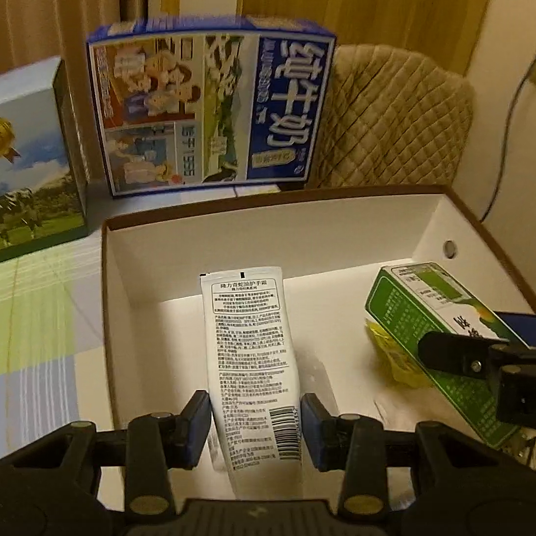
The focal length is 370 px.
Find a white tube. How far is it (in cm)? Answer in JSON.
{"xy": [251, 367], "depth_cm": 16.6}
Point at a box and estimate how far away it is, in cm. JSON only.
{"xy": [199, 100], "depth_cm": 37.1}
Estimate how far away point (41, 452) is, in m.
0.077
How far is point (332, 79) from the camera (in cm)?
42.5
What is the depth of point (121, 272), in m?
0.312
